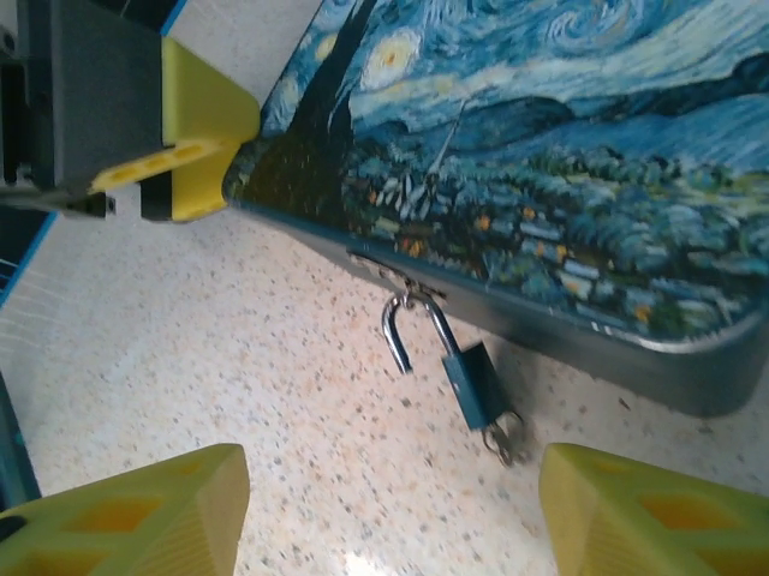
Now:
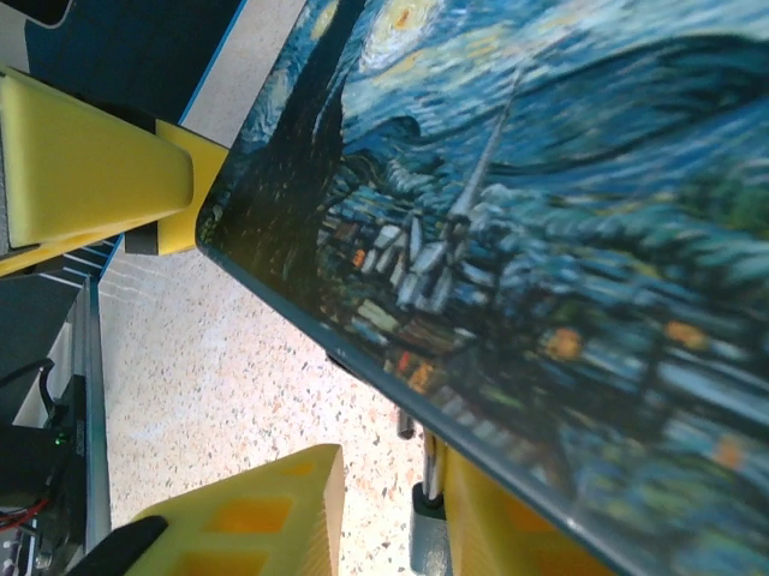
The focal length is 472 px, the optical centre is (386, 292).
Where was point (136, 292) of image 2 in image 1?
[51, 320]
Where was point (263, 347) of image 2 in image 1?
[222, 318]
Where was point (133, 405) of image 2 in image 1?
[66, 417]
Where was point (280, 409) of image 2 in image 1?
[248, 357]
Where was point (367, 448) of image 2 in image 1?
[333, 353]
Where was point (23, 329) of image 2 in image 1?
out of view
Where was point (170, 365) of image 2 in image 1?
[111, 367]
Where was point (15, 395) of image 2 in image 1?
out of view
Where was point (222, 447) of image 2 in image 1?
[189, 408]
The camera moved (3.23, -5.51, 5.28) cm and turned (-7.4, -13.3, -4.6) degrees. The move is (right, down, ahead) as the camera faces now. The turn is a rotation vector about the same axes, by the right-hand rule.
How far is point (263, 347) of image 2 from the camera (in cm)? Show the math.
In image 1: (222, 318)
Lens distortion: small
Corrected for the turn = (222, 318) rotated by (7.4, 13.3, 4.6) degrees = (338, 249)
Parallax in y = 249 − 347 = -98 px
Pixels from centre = 249 − 292 = -43 px
Depth = (focal length × move down − pixels from centre × move ahead) ÷ parallax = (472 × (-5.51) − (-43) × 5.28) ÷ (-98) = (-2600.72 − (-227.04)) ÷ (-98) = -2373.68 ÷ (-98) = 24.2 cm
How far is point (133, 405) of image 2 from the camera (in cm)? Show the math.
In image 1: (66, 417)
Lens distortion: small
Corrected for the turn = (66, 417) rotated by (7.4, 13.3, 4.6) degrees = (206, 325)
Parallax in y = 325 − 405 = -80 px
Pixels from centre = 325 − 292 = 33 px
Depth = (focal length × move down − pixels from centre × move ahead) ÷ parallax = (472 × (-5.51) − 33 × 5.28) ÷ (-80) = (-2600.72 − 174.24) ÷ (-80) = -2774.96 ÷ (-80) = 34.7 cm
